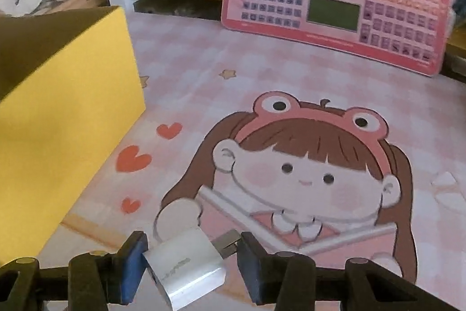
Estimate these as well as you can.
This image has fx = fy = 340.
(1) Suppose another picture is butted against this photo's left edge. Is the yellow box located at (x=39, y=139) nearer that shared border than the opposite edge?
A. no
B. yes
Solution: B
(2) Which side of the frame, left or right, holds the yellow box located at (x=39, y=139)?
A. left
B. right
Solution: A
